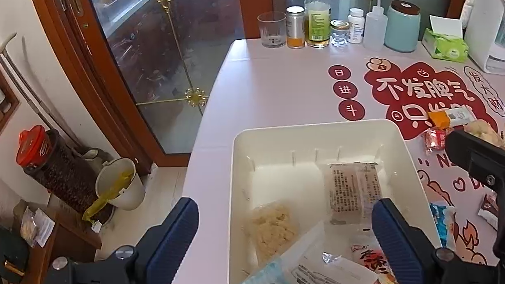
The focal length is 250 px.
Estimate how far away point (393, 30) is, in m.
0.62
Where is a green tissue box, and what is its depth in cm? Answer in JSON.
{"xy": [446, 46], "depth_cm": 59.9}
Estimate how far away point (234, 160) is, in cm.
33.3
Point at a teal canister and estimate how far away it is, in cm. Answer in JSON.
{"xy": [402, 26], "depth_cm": 59.9}
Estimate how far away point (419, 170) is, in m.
0.40
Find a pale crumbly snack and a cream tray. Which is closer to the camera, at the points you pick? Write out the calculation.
Pale crumbly snack: at (271, 227), depth ~ 31.9 cm
Cream tray: at (317, 127), depth ~ 36.3 cm
Compare the depths: 31.9 < 36.3
Closer: pale crumbly snack
